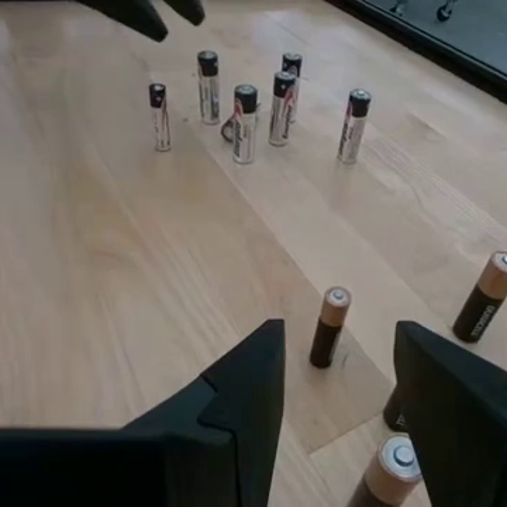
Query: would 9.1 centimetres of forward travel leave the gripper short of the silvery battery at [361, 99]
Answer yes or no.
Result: yes
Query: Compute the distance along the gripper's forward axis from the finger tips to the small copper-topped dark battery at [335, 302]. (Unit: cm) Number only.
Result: 5.4
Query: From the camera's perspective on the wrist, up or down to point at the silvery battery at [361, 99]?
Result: up
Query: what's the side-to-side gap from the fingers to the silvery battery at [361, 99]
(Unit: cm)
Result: right by 2.6
